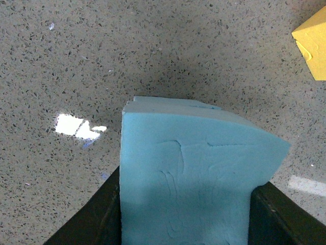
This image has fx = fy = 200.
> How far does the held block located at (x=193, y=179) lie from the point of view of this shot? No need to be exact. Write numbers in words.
Seven centimetres.
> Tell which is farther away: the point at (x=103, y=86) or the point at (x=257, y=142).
The point at (x=103, y=86).
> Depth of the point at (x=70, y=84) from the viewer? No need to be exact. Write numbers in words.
Seventeen centimetres.
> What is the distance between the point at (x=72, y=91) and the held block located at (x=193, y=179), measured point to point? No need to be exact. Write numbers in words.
Fourteen centimetres.
